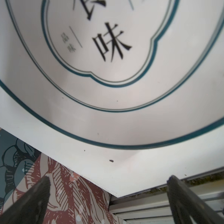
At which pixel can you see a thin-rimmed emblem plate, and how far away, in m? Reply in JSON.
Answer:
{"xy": [104, 97], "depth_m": 0.095}

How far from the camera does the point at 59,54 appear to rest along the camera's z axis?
83 mm

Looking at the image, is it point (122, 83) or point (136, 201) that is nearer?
point (122, 83)

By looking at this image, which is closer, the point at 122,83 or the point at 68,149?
the point at 122,83

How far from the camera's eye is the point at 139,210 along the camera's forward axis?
23.5cm

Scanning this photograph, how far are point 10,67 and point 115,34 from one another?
0.09m

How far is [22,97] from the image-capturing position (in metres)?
0.12

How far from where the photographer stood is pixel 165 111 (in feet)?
0.31

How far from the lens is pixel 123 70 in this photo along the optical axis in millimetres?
81

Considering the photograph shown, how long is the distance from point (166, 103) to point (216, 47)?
38mm

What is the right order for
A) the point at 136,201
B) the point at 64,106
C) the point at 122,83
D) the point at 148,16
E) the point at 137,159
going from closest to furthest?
the point at 148,16
the point at 122,83
the point at 64,106
the point at 137,159
the point at 136,201

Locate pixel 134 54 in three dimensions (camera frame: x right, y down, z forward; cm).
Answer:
(1.3, -3.1, 7.3)

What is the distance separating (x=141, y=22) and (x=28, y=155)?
0.28m

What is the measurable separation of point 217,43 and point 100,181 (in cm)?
20.4

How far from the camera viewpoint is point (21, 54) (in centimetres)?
9.0

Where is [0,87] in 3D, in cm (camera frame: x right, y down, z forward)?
(-11.2, -2.3, 12.2)

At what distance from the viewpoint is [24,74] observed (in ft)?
0.34

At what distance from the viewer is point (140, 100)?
0.297 feet
